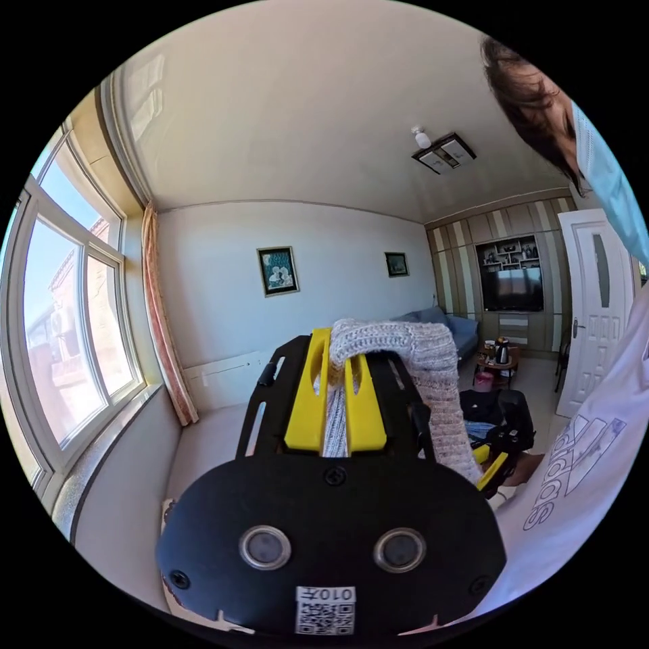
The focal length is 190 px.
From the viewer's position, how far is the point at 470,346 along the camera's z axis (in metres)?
2.92

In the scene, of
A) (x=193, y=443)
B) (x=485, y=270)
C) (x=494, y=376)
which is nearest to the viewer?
(x=193, y=443)

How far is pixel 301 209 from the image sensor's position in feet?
8.05

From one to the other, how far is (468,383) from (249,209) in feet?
12.84

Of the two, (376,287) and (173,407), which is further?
(376,287)

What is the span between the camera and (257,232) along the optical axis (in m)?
2.20

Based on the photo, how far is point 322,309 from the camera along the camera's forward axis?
8.707 feet

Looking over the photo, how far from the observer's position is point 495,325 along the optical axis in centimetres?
293.2

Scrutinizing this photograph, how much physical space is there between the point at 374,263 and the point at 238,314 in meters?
2.29

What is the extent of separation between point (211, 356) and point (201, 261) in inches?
45.34

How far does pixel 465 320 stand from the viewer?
10.804ft

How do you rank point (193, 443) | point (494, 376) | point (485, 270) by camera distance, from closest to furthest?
1. point (193, 443)
2. point (494, 376)
3. point (485, 270)

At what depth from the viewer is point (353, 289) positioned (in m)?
2.88

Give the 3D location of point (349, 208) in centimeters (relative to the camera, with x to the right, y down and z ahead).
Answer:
(37.0, -204.6, 281.6)

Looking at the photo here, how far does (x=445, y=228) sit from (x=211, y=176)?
14.337 feet

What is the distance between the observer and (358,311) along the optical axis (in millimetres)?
2920

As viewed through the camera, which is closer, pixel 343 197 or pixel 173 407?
pixel 173 407

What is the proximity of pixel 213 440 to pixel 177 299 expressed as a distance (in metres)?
1.60

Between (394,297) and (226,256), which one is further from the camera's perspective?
(394,297)

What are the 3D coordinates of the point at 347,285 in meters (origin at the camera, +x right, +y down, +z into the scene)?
(0.313, -0.674, 2.832)

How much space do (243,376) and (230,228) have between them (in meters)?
1.88

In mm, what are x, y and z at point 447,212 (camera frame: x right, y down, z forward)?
(2517, -2462, 3063)

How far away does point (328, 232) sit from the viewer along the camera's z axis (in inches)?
104.79
